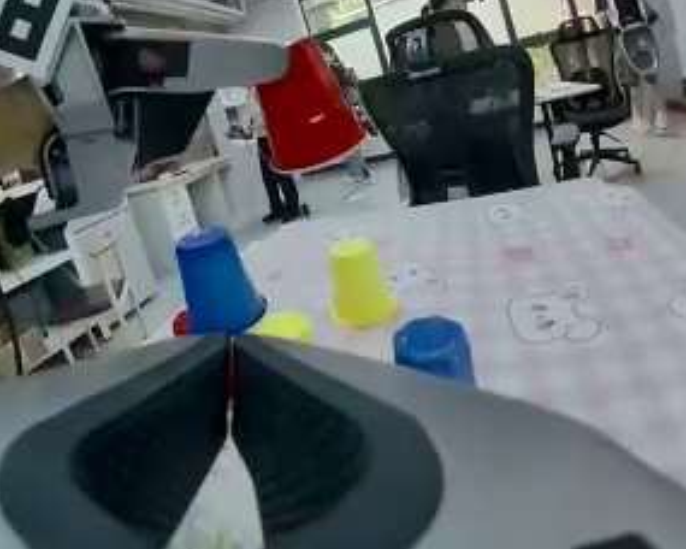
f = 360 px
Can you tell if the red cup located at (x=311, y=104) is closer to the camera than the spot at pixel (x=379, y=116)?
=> Yes
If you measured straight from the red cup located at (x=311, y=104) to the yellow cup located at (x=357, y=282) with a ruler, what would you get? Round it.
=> 23 cm
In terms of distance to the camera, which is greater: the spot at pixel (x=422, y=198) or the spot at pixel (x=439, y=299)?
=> The spot at pixel (x=422, y=198)
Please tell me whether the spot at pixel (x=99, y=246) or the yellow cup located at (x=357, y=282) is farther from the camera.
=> The spot at pixel (x=99, y=246)
